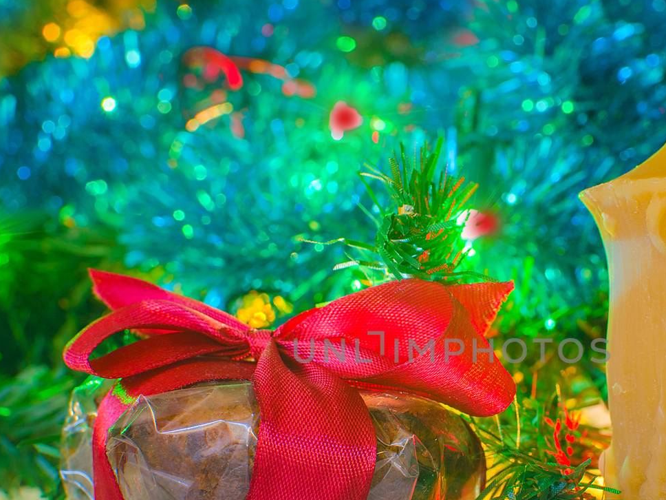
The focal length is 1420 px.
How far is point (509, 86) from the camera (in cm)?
39.2
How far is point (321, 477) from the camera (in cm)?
29.8
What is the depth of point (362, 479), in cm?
30.0
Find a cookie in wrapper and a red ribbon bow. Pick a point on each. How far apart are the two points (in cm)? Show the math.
Cookie in wrapper: pixel (216, 467), depth: about 30.0 cm
Red ribbon bow: pixel (294, 400), depth: about 30.5 cm
Difference across the image: about 2.1 cm
Depth difference = 30.5 - 30.0 = 0.5 cm
Total distance = sqrt(difference across the image^2 + depth difference^2) = sqrt(2.1^2 + 0.5^2) = 2.2 cm
